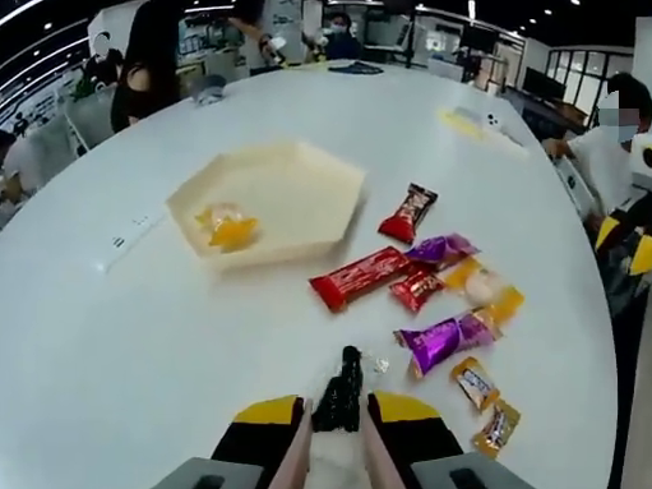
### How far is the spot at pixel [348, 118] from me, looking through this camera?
14.7 in.

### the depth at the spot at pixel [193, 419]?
4.7 in.

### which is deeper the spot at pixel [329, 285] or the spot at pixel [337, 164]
The spot at pixel [337, 164].

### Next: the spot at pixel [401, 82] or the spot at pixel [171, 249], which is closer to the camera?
The spot at pixel [171, 249].

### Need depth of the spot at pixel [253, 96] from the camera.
19.0 in.

